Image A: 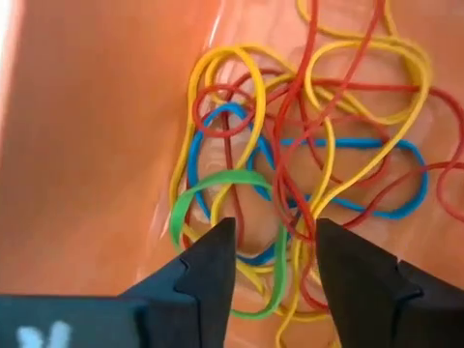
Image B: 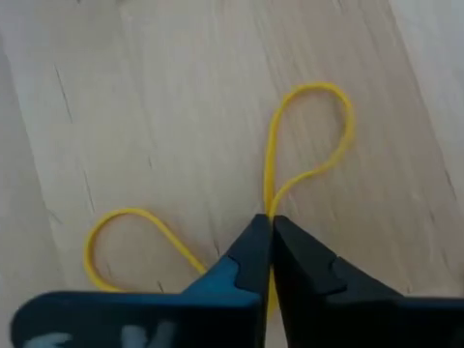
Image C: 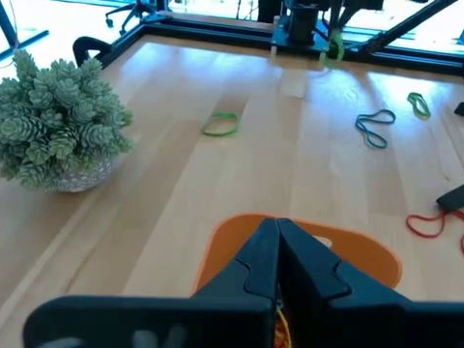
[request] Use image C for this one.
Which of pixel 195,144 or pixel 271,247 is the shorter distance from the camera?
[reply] pixel 271,247
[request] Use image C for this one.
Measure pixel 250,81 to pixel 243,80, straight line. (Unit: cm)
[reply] 1.3
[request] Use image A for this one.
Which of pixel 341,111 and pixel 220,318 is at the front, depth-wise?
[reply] pixel 220,318
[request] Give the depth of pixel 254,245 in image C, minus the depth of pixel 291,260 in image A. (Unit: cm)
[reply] -5.4
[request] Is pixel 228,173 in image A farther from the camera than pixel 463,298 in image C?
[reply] No.
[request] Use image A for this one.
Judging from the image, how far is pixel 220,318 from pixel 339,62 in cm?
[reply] 10.4
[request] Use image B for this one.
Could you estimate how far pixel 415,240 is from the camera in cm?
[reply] 8.7
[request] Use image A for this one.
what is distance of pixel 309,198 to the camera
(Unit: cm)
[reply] 12.7
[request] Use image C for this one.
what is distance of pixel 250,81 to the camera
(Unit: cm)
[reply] 59.1
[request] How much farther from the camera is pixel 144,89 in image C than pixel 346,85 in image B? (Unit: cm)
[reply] 46.4
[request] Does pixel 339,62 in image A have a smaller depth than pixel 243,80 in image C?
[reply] Yes.
